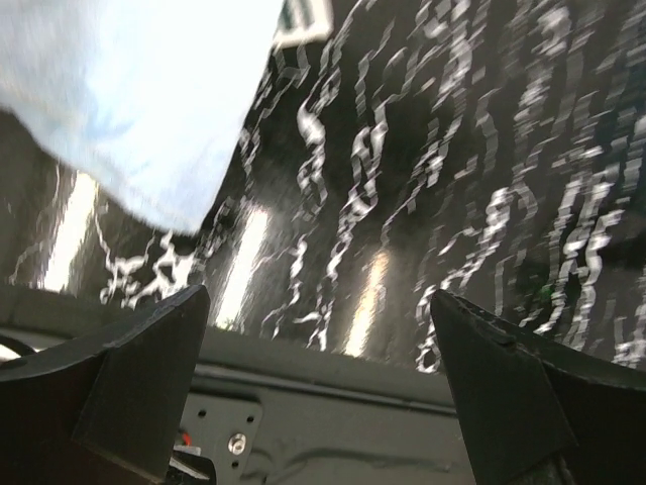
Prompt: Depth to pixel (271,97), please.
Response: 30.4 cm.

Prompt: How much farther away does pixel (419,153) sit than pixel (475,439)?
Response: 25.3 cm.

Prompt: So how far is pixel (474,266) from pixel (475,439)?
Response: 31.9 cm.

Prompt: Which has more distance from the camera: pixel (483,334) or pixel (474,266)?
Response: Pixel (474,266).

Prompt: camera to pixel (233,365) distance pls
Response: 32.7 cm.

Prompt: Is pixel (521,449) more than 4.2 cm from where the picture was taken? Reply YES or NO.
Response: YES.

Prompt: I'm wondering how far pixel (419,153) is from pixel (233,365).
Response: 24.8 cm.

